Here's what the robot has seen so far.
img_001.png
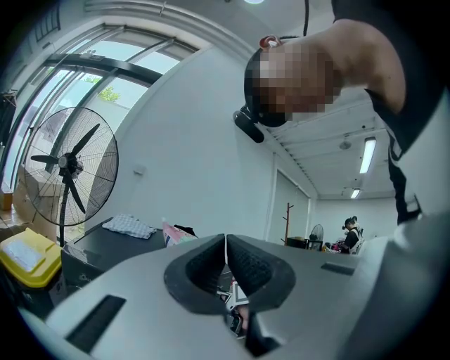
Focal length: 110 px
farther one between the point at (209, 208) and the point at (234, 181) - the point at (234, 181)
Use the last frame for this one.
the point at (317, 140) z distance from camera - 1.75 metres
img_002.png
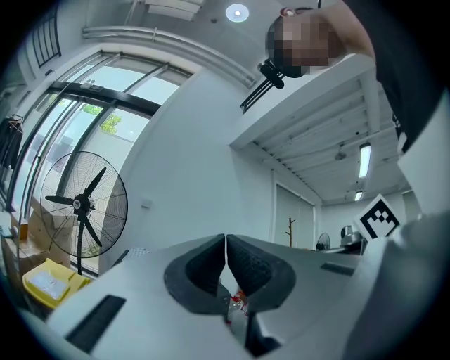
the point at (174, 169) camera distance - 1.24 metres
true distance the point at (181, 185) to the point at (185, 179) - 0.10 metres
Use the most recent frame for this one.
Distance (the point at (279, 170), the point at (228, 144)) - 1.50 metres
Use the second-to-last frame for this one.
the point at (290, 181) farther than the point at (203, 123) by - 1.41 metres
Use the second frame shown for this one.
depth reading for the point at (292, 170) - 2.63 metres
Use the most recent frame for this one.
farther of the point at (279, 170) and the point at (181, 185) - the point at (279, 170)
